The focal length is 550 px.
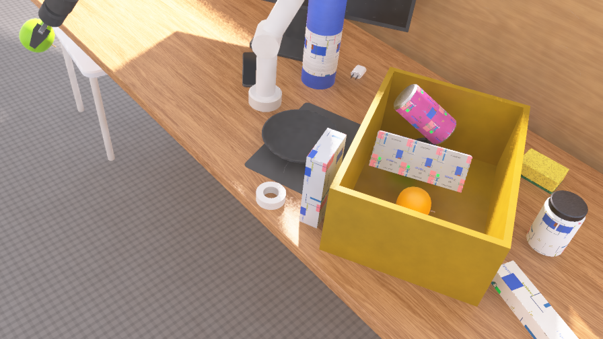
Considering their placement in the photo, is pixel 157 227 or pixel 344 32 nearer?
pixel 344 32

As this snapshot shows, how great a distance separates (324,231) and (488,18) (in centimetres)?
71.2

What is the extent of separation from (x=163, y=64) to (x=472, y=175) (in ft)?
2.667

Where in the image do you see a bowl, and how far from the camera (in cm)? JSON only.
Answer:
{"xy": [295, 133], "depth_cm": 125.6}

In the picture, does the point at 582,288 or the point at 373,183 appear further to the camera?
the point at 373,183

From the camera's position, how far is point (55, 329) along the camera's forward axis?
1.789m

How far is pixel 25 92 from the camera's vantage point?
2.634 m

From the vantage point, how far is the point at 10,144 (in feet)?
7.799

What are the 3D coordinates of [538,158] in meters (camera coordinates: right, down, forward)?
(0.525, -0.025, 1.209)

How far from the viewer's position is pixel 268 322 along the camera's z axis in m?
1.870

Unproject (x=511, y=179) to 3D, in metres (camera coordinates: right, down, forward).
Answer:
(0.376, 0.018, 0.981)

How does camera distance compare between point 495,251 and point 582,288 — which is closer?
point 495,251

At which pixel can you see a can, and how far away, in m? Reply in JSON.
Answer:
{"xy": [424, 114], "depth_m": 1.085}

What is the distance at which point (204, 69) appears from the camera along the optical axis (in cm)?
141.2

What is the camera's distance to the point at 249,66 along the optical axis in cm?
142.5

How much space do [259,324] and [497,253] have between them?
1162 millimetres

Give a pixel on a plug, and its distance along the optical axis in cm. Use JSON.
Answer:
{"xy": [358, 72], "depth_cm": 142.9}

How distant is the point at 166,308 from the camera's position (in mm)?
1877

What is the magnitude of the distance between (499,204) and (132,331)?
1.306m

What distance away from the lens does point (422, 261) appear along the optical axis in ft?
3.104
